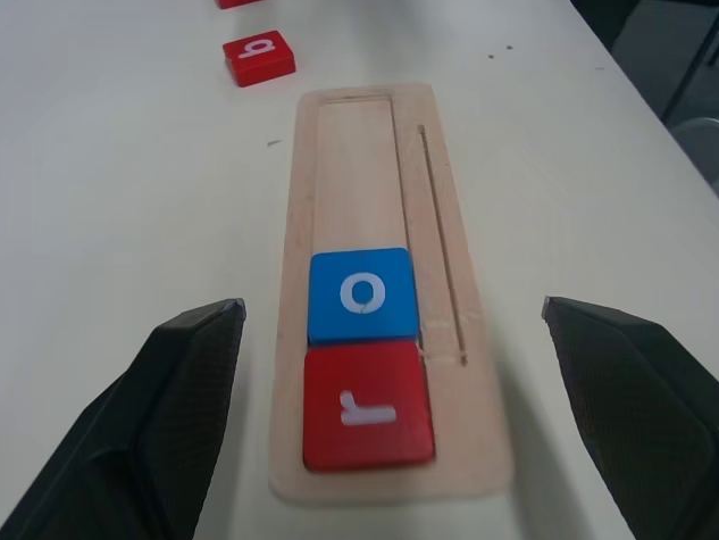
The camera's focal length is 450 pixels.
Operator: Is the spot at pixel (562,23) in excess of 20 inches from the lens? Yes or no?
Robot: No.
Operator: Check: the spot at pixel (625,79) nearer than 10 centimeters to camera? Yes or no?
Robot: No.
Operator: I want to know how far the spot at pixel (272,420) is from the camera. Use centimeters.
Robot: Approximately 11.9 centimeters.
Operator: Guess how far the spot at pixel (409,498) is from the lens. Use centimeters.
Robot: Approximately 10.6 centimeters.
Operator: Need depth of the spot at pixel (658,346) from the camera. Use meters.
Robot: Approximately 0.072 meters.
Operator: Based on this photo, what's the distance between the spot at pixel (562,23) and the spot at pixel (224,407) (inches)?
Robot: Approximately 10.2 inches.
